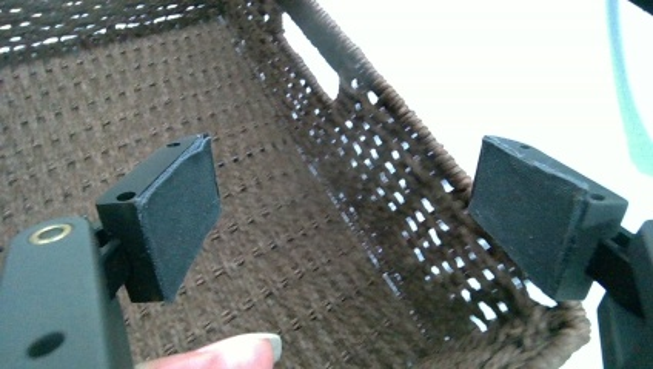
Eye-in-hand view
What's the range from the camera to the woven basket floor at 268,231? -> 23.6 centimetres.
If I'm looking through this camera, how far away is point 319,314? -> 21.2 centimetres.
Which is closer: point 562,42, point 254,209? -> Point 254,209.
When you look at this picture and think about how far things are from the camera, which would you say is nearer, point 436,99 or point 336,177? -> Point 336,177.
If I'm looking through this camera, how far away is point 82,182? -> 23.6 centimetres.
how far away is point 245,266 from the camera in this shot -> 22.1 centimetres.
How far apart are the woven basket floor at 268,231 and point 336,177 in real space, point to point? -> 6.1 centimetres.
